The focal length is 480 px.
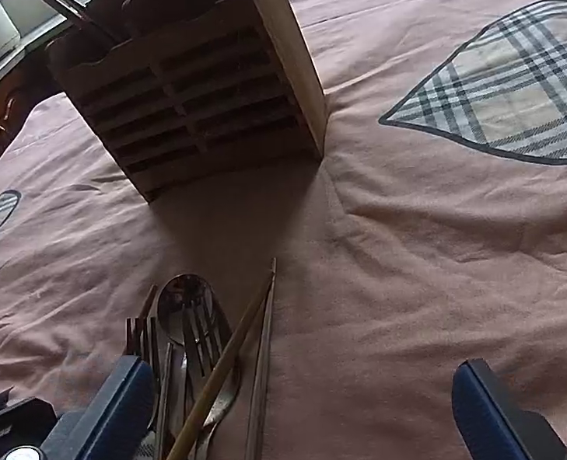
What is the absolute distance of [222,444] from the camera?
7.31 inches

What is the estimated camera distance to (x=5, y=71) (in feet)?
4.41

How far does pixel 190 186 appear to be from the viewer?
1.109ft

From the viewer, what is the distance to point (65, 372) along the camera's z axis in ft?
0.82

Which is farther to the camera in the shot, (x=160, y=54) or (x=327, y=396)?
(x=160, y=54)

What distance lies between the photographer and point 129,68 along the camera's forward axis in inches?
10.77

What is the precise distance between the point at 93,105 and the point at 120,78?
0.104 ft

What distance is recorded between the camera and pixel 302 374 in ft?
0.64

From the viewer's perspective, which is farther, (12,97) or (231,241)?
(12,97)

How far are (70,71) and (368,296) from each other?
0.23 meters

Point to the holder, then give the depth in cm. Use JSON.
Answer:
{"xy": [205, 84], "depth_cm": 27.7}

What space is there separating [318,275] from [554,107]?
6.64 inches

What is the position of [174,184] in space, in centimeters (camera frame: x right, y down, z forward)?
(-7.9, -3.3, 34.2)

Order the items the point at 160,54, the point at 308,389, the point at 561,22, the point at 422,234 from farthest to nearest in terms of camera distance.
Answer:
1. the point at 561,22
2. the point at 160,54
3. the point at 422,234
4. the point at 308,389

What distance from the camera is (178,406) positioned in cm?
20.8

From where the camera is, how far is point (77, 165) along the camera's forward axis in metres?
0.46

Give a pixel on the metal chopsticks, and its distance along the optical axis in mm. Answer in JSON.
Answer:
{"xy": [258, 440], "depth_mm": 180}

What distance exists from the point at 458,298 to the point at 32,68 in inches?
67.36

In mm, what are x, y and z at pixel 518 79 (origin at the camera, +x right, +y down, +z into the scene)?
(151, -98, 274)
